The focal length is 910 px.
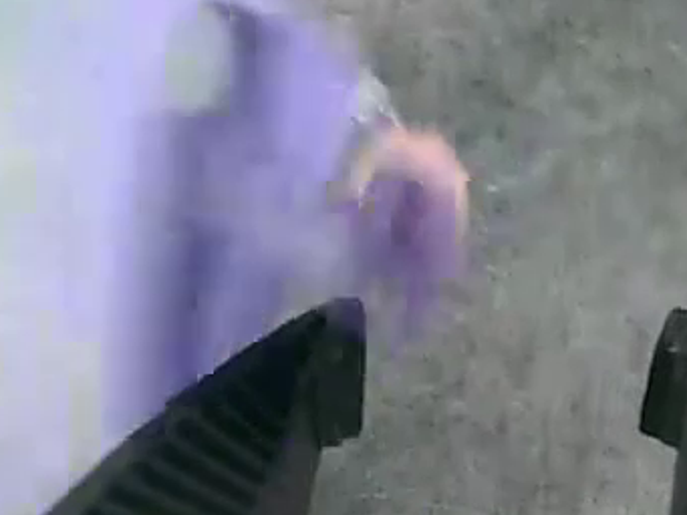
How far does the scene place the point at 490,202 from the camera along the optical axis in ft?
0.833

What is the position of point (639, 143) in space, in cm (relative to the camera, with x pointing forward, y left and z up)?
(25.0, -8.4, 3.2)

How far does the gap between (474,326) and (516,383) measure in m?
0.021

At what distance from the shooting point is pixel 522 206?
254 mm

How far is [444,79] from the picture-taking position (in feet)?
0.812

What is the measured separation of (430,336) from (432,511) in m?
0.052

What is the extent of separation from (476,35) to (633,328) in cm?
9.7

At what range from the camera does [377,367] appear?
264 millimetres

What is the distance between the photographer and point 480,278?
0.847 feet

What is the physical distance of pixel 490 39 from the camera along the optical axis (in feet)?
0.804

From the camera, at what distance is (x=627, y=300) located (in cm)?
25.9

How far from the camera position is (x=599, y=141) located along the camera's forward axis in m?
0.250

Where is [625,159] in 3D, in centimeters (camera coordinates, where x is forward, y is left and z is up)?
(25.1, -8.0, 2.8)

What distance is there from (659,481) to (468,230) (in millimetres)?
96
